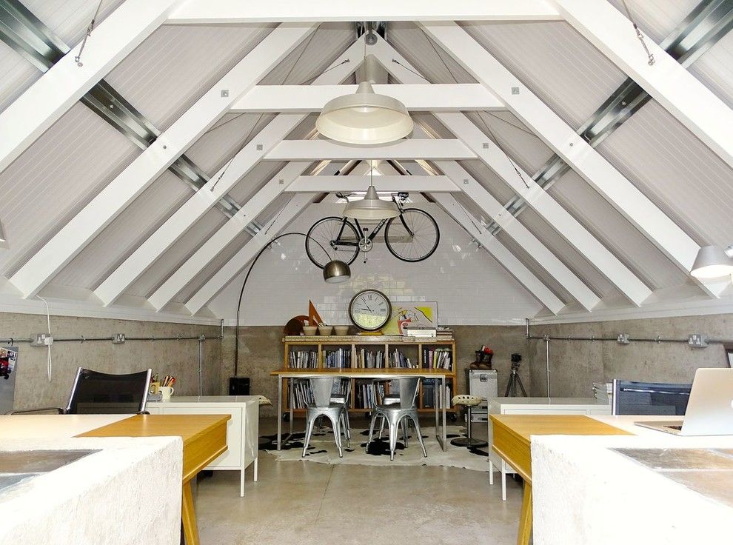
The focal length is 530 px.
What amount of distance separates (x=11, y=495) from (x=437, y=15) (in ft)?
9.70

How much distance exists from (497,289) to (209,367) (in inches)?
175

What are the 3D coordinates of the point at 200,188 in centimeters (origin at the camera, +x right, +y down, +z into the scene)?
(-152, -77, 488)

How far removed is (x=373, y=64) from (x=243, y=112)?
1.75 meters

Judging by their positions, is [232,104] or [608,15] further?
[232,104]

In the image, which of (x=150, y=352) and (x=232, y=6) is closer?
(x=232, y=6)

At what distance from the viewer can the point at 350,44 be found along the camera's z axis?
5238 mm

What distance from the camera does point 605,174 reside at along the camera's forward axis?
12.3 ft

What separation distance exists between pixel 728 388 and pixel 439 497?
2.53m

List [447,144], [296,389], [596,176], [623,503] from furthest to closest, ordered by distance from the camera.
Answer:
[296,389] → [447,144] → [596,176] → [623,503]

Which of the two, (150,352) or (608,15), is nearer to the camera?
(608,15)

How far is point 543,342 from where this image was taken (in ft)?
24.3

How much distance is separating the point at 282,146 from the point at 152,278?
6.52 feet

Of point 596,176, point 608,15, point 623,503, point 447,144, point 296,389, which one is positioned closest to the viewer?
point 623,503

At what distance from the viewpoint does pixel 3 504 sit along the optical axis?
3.81 feet

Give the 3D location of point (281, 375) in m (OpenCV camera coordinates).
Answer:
(-0.92, 1.12, 5.78)

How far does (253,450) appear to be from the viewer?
4426 mm

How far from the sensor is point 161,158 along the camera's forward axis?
12.8 feet

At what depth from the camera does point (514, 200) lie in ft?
18.6

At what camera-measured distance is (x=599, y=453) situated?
66.9 inches

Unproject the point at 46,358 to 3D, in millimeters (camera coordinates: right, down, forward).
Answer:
(-2434, 650, 4066)

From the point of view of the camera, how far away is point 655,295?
183 inches

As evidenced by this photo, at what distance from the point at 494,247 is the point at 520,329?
60.8 inches
